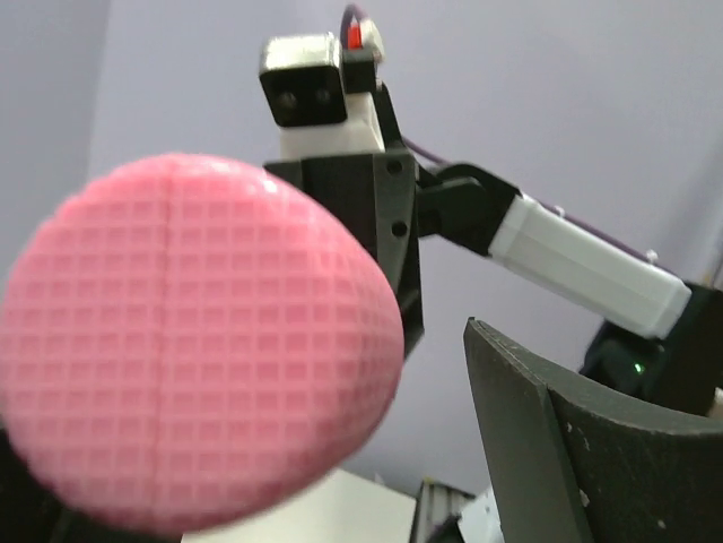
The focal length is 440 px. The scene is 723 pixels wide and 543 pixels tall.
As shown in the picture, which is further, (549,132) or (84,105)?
(84,105)

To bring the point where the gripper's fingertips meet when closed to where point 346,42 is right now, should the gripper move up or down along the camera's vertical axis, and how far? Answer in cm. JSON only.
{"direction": "up", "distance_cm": 13.5}

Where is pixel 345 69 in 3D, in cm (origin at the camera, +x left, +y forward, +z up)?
(1.0, 21.6, 10.2)

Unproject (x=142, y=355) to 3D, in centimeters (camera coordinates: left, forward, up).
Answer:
(3.1, 6.2, -1.1)

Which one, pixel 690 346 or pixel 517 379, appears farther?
pixel 690 346

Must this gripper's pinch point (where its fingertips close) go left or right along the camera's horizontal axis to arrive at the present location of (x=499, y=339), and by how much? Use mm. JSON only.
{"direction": "right", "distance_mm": 44}

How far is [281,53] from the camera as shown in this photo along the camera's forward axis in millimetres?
217

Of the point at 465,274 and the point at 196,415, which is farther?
the point at 465,274

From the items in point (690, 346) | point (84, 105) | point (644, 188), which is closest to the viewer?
point (690, 346)

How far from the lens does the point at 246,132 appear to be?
0.721 meters

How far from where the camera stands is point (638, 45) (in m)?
0.580

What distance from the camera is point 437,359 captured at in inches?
28.67

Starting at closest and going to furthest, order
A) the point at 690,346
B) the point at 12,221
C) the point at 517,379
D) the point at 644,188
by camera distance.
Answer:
the point at 517,379, the point at 690,346, the point at 644,188, the point at 12,221

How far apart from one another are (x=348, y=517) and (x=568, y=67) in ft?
2.300

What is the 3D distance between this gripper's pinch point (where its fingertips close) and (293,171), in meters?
0.107

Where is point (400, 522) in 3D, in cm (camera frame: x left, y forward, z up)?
(-5.3, 65.2, -36.3)

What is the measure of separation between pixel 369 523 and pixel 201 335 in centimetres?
66.6

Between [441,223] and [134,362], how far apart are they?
0.853 feet

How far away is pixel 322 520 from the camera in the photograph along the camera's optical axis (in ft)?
2.008

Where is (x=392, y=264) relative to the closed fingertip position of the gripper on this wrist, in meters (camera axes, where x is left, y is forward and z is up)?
(-0.020, 0.060, 0.025)

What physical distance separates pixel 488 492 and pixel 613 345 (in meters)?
0.190

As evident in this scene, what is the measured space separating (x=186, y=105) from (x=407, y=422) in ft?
2.126

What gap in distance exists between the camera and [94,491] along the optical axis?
0.193ft

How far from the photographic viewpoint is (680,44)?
1.876 feet

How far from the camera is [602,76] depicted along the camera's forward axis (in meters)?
0.595

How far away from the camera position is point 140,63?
2.398 ft

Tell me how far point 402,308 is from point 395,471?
627 mm
